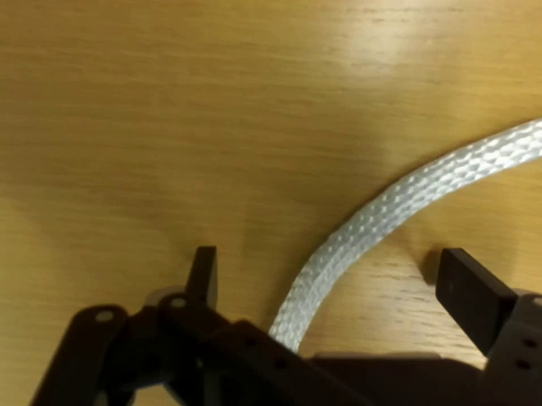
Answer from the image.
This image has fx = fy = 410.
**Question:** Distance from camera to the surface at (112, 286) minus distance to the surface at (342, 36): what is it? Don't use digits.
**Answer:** Twenty-six millimetres

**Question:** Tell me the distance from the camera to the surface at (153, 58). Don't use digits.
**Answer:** One hundred fifty-three millimetres

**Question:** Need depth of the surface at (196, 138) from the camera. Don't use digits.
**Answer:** One hundred sixty millimetres

